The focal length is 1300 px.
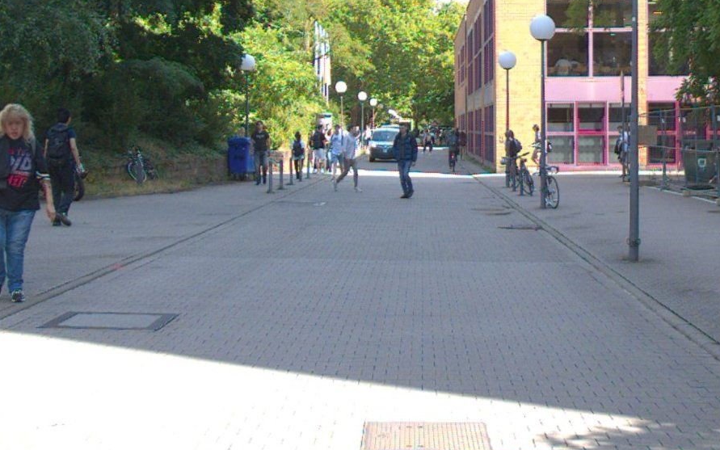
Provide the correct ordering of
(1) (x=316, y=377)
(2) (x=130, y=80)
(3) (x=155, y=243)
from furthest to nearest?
(2) (x=130, y=80), (3) (x=155, y=243), (1) (x=316, y=377)

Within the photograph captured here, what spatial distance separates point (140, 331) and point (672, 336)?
4.06 metres

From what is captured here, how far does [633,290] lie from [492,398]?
5845 millimetres

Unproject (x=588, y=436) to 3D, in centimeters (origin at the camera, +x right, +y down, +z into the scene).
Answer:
(118, 103, 672)

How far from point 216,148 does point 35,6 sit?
16759 mm

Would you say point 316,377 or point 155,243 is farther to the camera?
point 155,243

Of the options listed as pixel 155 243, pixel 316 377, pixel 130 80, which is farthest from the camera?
pixel 130 80

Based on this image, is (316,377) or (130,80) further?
(130,80)

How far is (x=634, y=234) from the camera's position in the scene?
19.5m

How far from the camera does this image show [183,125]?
131ft

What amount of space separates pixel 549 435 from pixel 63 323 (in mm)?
5006

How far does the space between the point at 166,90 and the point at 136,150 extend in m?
4.21

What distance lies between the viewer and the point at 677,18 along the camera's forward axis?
3000 centimetres

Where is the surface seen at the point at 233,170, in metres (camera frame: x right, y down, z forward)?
(-4.08, -1.69, 42.64)

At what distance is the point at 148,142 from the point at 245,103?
14.4 meters

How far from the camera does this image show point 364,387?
8061 mm

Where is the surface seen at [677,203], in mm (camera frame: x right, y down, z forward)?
(6599, -417, 26777)

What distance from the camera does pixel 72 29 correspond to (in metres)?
25.9

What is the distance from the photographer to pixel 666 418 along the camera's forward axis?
715 centimetres

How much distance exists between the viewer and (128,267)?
1485 centimetres

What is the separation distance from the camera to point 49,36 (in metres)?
25.0

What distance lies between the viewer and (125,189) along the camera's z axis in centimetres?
3124
